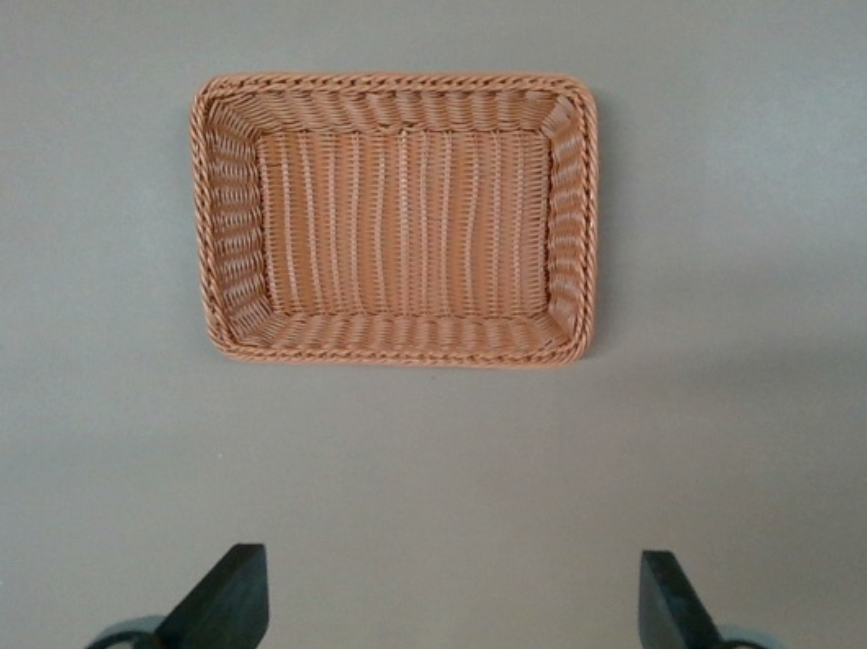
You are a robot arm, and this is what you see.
<question>What is the real-world size of the brown basket at its longest (cm)?</question>
<answer>34.4 cm.</answer>
<question>Width of the brown basket please. Use cm.</question>
<answer>24.3 cm.</answer>
<question>Need depth of the brown basket from the camera. Use cm.</question>
<answer>59.9 cm.</answer>
